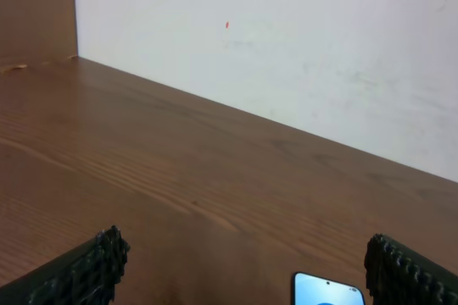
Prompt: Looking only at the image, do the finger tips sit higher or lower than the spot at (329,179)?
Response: Lower.

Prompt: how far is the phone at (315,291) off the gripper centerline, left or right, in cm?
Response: Right by 7.0cm.

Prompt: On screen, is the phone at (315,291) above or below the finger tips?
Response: Below.

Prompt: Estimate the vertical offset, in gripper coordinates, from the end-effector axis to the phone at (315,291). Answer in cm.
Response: Down by 17.1cm.

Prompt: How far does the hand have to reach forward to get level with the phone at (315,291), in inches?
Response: 4.5in.

